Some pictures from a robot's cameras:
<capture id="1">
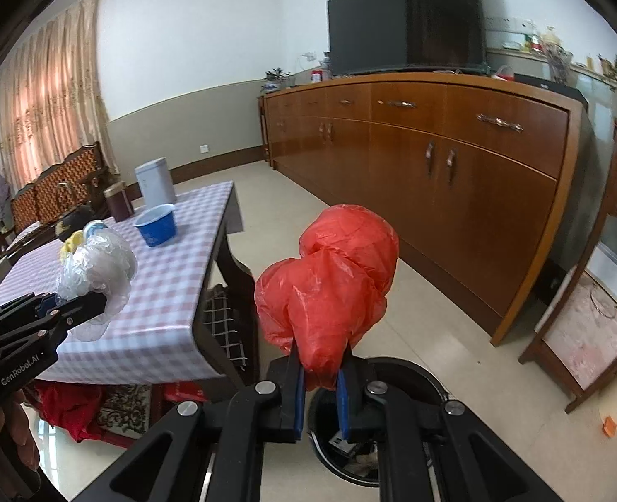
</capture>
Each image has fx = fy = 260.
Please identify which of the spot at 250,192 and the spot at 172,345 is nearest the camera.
the spot at 172,345
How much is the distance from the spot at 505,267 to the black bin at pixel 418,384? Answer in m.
~0.446 m
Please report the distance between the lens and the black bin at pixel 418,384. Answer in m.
~0.393 m
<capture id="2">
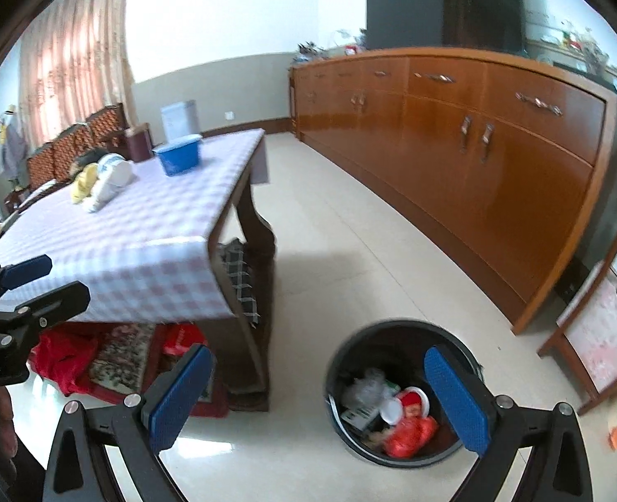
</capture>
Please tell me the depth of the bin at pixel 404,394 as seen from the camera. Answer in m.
~0.402 m
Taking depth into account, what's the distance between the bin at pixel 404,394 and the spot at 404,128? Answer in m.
~0.953 m
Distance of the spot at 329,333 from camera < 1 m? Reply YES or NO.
YES
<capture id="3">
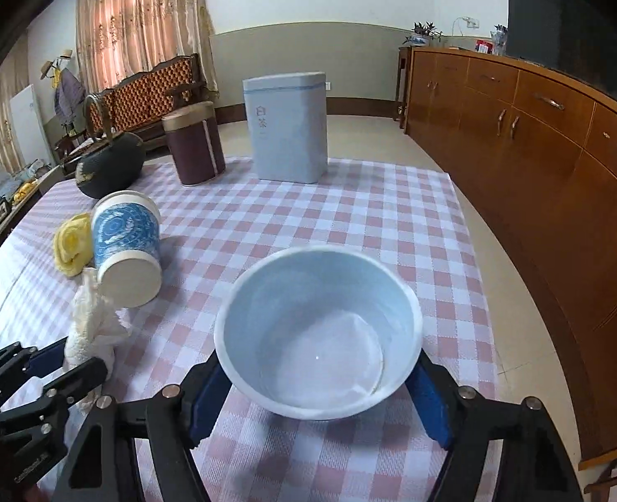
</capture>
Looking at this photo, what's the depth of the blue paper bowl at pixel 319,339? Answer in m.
~0.126 m
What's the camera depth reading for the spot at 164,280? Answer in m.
~0.187 m
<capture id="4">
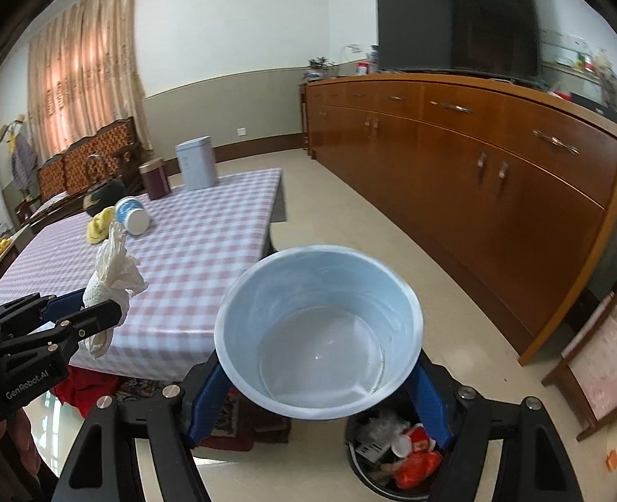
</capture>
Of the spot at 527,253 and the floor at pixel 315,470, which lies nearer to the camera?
the floor at pixel 315,470
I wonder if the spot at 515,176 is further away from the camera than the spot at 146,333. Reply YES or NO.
YES
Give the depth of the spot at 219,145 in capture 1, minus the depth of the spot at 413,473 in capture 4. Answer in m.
2.198 m
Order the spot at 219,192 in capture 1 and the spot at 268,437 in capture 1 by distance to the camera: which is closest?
the spot at 268,437 in capture 1
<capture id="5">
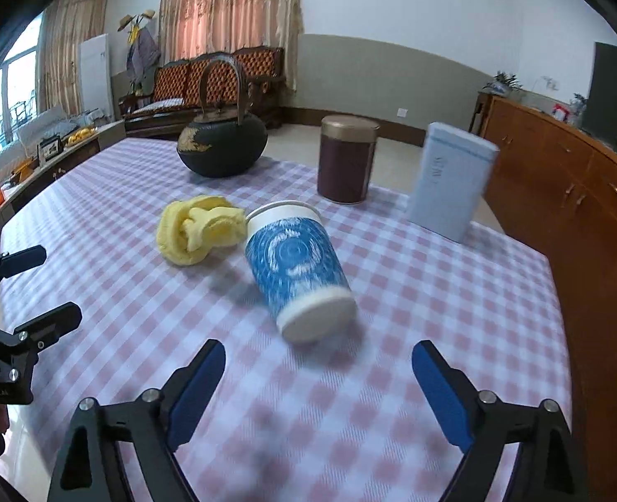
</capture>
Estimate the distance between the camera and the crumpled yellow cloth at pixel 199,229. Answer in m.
~0.172 m
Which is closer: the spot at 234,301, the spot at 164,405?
the spot at 164,405
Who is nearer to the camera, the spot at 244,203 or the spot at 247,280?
the spot at 247,280
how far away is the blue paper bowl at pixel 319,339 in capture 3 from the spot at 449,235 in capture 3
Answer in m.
~0.160 m
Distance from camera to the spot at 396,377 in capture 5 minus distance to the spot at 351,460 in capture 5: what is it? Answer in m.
~0.042 m
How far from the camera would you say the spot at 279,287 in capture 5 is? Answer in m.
~0.148 m
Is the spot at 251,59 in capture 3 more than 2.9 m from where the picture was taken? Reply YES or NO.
NO
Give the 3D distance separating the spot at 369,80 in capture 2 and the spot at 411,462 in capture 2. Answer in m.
~1.367 m
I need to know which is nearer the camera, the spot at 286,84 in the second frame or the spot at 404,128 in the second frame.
the spot at 404,128 in the second frame
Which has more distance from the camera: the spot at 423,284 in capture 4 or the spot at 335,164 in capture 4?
the spot at 335,164 in capture 4
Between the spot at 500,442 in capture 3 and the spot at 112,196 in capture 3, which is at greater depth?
the spot at 112,196 in capture 3
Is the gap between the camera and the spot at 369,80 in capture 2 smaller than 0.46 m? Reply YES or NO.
NO
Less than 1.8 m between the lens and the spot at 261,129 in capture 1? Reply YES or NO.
NO
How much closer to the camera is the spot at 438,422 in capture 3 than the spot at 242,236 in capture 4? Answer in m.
0.312 m
